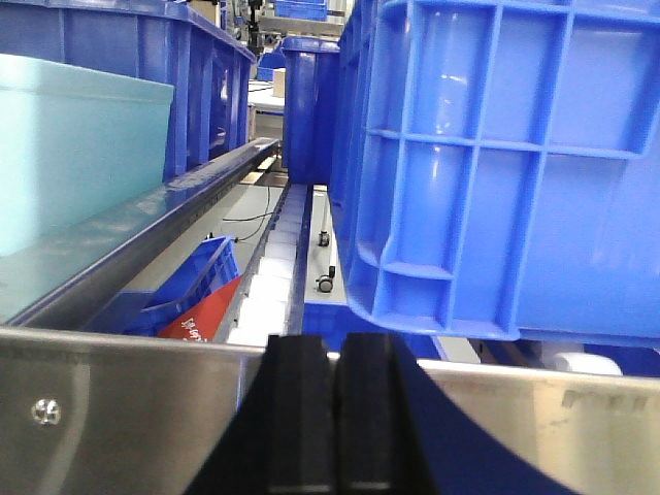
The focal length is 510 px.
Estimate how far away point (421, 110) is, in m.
0.211
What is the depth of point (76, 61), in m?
0.468
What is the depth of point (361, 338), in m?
0.111
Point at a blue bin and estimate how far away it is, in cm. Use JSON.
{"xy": [312, 59], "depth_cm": 60.2}
